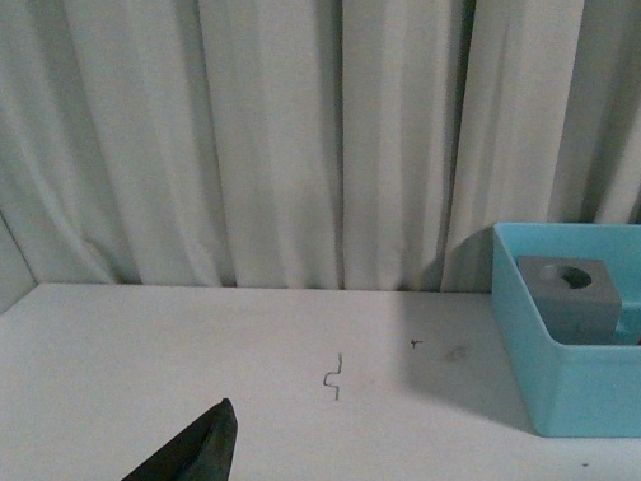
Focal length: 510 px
- Left or right: where is the box near [581, 390] relative to the jaws? Answer in a sentence.
- I'm going with right.
